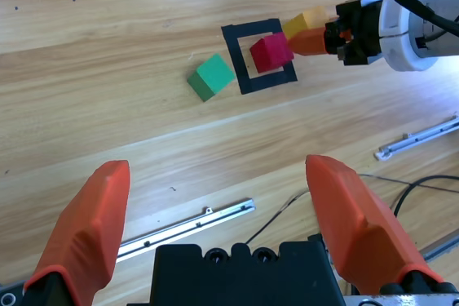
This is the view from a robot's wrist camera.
The metal rail at <184, 227> stays put; if you carried the red cube at <272, 52> there, would you move it right or left across the image?
A: right
B: left
Answer: B
To end up at the yellow cube at <305, 19>, should the green cube at <212, 77> be nudged left or right?
A: left
B: right
Answer: B
To reach the metal rail at <184, 227>, which vertical direction in the picture must the yellow cube at <305, 19> travel?
A: down
B: up
Answer: A
Looking from the yellow cube at <305, 19> in the image, is the green cube at <212, 77> up or down?
A: down
B: up
Answer: A
With fingers that open to 0.02 m, is the green cube at <212, 77> too wide for the gripper to close around it?
A: Yes
B: No
Answer: A
